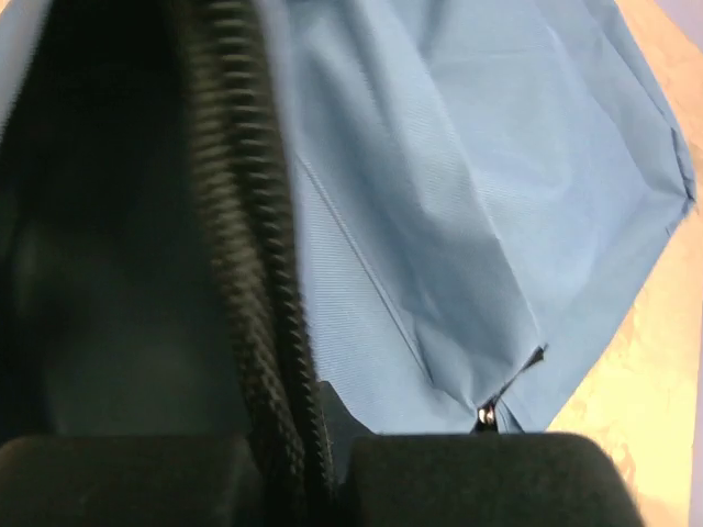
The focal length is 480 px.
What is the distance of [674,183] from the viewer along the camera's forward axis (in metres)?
0.32

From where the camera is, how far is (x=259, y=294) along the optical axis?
63 mm

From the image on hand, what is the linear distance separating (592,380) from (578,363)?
9.4 centimetres

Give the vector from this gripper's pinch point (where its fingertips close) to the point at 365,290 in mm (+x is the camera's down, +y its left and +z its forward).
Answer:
(-24, -19, 95)

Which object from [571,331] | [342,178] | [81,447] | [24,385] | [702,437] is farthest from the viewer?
[702,437]

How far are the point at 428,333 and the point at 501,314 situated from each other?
0.04m

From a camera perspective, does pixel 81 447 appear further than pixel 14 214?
No

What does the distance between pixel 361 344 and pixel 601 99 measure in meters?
0.22

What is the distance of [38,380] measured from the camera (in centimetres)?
17.3

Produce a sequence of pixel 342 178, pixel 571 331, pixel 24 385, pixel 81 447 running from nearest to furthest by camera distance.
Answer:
pixel 81 447 → pixel 24 385 → pixel 342 178 → pixel 571 331

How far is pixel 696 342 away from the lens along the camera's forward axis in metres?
0.48

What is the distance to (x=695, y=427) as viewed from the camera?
47.9cm

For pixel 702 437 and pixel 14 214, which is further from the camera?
pixel 702 437

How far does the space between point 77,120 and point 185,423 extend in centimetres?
13.3

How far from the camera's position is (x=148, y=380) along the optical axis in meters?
0.19

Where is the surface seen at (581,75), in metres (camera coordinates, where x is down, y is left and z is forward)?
(-0.118, -0.143, 0.307)

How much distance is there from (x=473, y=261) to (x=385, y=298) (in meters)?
0.05

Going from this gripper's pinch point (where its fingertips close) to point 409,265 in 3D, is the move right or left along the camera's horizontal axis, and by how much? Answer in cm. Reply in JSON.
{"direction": "right", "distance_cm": 3.9}

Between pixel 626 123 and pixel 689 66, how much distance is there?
348 mm

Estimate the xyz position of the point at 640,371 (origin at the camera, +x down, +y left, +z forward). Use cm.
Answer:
(9.5, -25.2, 42.9)

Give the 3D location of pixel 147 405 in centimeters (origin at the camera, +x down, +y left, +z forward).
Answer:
(5.8, 8.3, 18.8)

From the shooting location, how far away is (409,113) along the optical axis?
0.645 ft

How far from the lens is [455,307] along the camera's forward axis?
233mm

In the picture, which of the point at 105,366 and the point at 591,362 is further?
the point at 591,362

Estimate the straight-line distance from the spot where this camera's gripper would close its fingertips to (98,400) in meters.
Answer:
0.10

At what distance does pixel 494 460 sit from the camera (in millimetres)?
34

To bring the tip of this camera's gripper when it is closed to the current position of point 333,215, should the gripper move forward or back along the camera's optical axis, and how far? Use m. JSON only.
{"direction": "forward", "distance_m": 0.082}
